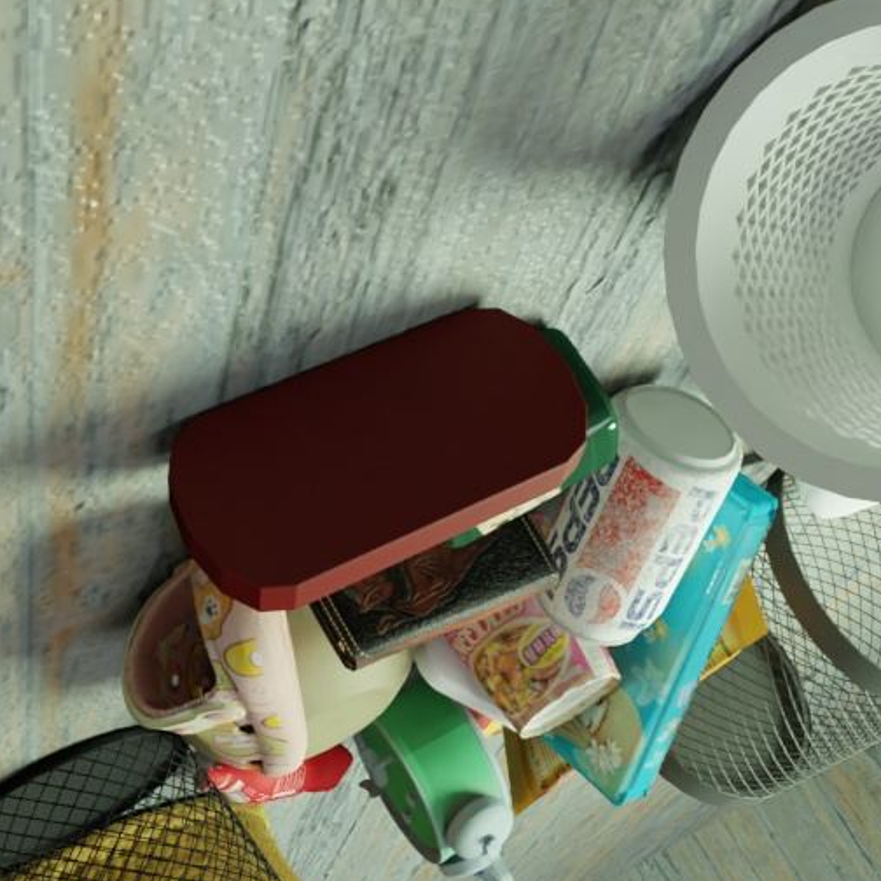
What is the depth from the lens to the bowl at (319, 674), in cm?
92.6
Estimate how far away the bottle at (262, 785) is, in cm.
103.7
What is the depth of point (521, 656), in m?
0.912
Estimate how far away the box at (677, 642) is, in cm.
98.1
